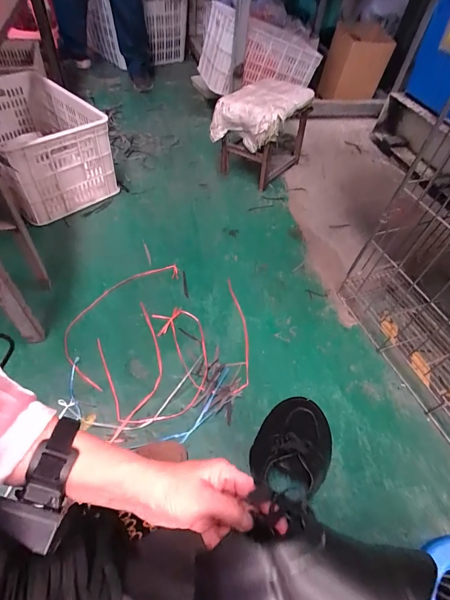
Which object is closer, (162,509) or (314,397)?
(162,509)

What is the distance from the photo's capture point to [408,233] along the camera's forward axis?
0.902 m

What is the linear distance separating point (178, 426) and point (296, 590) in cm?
56.6

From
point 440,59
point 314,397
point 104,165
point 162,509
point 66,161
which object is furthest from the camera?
point 440,59

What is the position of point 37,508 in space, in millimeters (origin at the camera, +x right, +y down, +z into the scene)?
(-168, 187, 294)

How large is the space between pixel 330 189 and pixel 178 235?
699mm

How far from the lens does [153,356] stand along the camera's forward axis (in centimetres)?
85.6

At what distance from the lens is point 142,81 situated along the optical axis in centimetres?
164.1

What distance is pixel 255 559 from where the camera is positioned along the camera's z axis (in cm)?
21.3

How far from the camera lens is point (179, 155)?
141.5cm

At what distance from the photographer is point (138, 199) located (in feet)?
4.026

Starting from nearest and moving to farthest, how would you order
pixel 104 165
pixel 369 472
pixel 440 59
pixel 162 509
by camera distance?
pixel 162 509, pixel 369 472, pixel 104 165, pixel 440 59

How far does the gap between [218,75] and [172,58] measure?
21.58 inches

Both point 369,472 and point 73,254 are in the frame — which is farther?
point 73,254

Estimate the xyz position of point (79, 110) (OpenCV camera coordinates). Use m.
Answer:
(-0.490, -0.638, 1.107)

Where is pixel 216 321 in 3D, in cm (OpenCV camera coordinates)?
(-2.6, 6.3, 96.7)

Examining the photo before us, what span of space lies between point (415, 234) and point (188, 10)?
203.8cm

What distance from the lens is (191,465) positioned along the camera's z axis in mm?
322

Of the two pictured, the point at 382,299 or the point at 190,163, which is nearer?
the point at 382,299

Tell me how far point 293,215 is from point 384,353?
2.021 ft

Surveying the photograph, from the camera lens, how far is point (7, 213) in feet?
2.624

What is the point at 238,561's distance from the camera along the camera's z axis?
0.710 ft

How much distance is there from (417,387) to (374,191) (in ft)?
3.043
